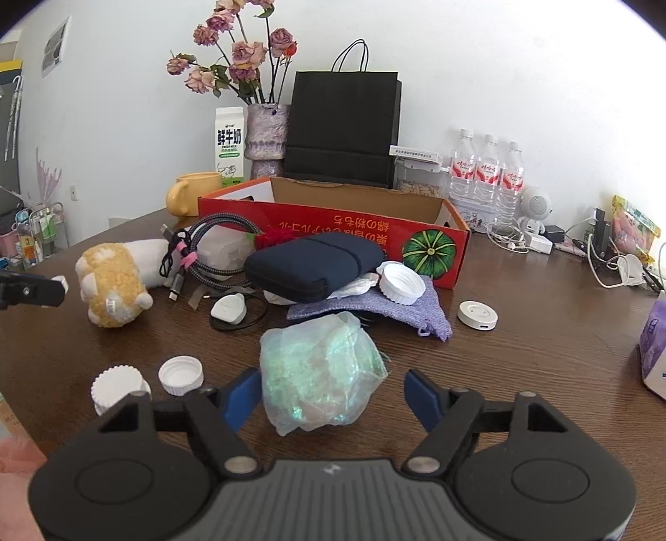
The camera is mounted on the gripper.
Give me the depth of the spot at (478, 151).

651 millimeters

how far between the open red cardboard box near (333, 216) and the white round disc near (477, 315)

182 millimeters

Is the open red cardboard box near (333, 216) further away from the camera than the white round disc near (477, 315)? Return a boolean.

true

how much behind the spot at (436, 282) is the spot at (151, 147)

626 millimeters

